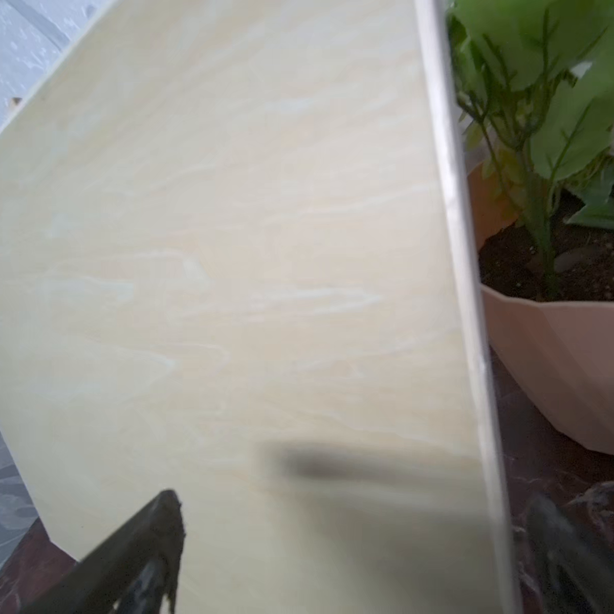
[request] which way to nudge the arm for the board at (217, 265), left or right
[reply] left
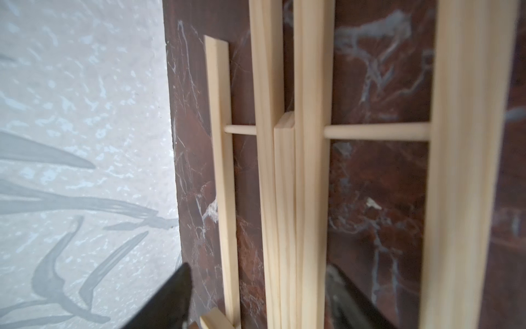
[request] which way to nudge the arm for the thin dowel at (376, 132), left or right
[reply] right
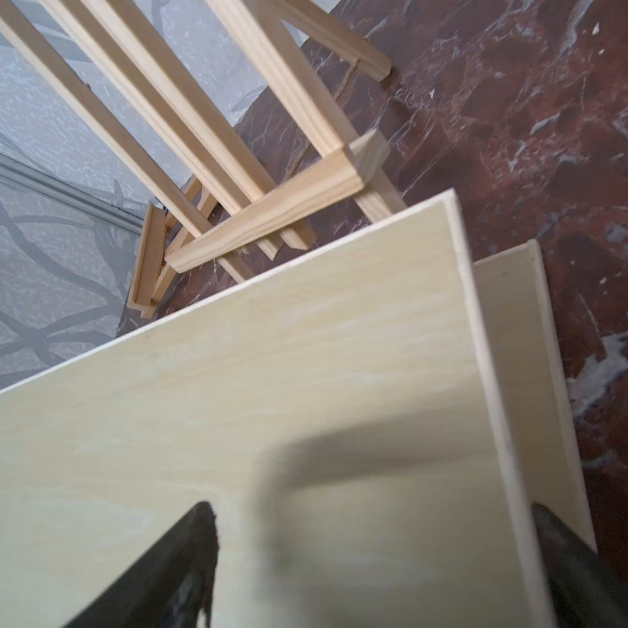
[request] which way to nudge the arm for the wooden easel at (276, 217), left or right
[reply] left
